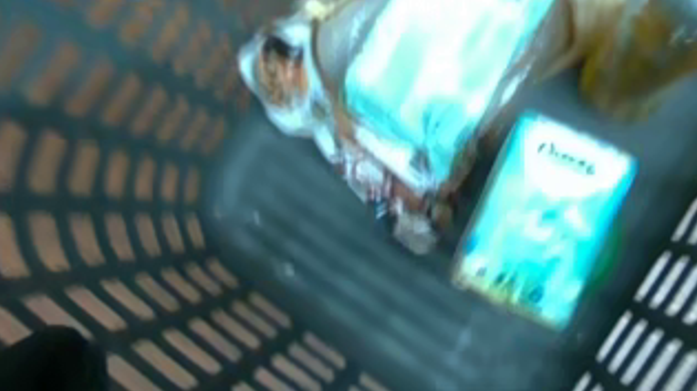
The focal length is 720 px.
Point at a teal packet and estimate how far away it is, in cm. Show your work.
Position in the image: (560, 180)
Edge pixels: (507, 306), (583, 134)
Size in pixels = sqrt((583 - 507)^2 + (306 - 134)^2) = 188 px
Real size ≈ 7.5 cm
Distance = focal length * real size / size in pixels = 720 * 7.5 / 188 = 28.7 cm
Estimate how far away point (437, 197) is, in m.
0.385
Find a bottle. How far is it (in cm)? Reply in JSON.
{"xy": [689, 5], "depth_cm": 25.4}
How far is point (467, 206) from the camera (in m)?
0.403
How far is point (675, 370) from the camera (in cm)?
27.8
